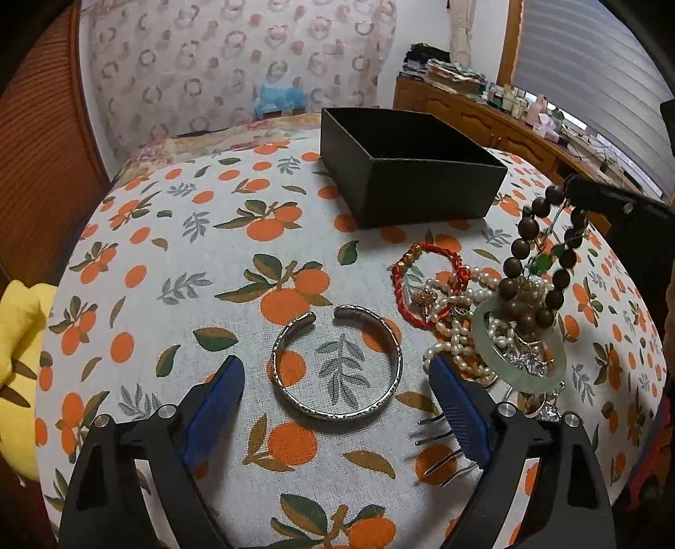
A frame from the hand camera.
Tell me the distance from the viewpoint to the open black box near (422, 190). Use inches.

6.5 in

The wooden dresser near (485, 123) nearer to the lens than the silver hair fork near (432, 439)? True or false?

False

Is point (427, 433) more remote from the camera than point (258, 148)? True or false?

False

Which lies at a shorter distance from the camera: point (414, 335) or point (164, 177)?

Point (414, 335)

